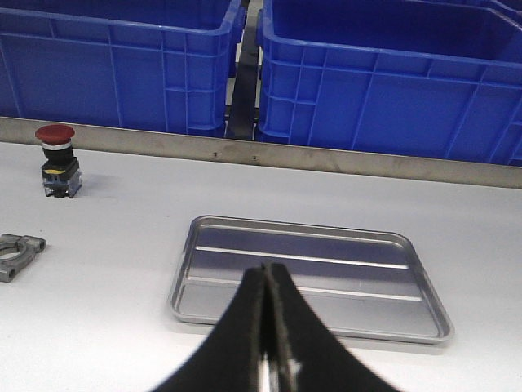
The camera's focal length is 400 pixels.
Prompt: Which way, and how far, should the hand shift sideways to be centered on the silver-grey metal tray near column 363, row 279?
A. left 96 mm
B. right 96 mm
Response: B.

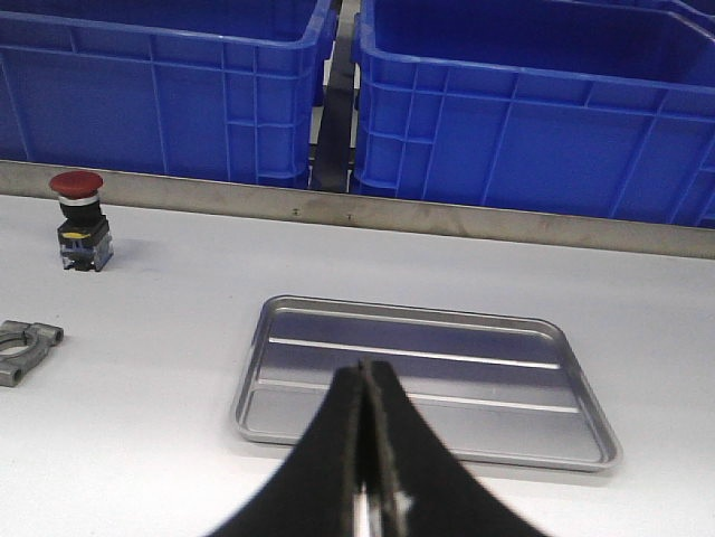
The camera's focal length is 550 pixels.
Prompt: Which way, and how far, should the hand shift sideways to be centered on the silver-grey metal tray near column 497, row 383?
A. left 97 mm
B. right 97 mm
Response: B.

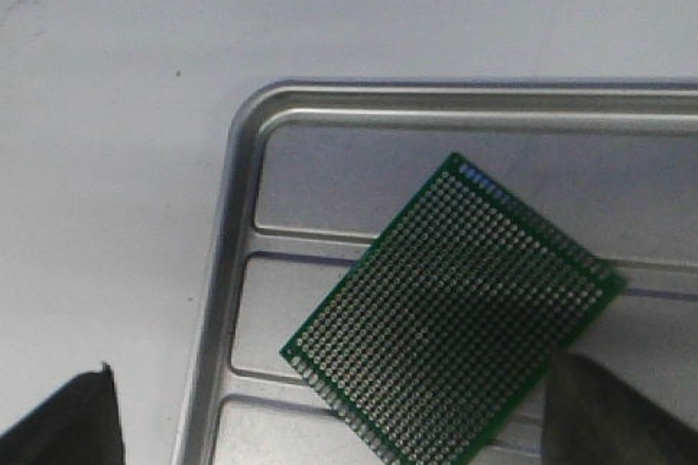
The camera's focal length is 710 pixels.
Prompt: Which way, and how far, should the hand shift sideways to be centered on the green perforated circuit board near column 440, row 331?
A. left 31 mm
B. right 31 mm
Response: B.

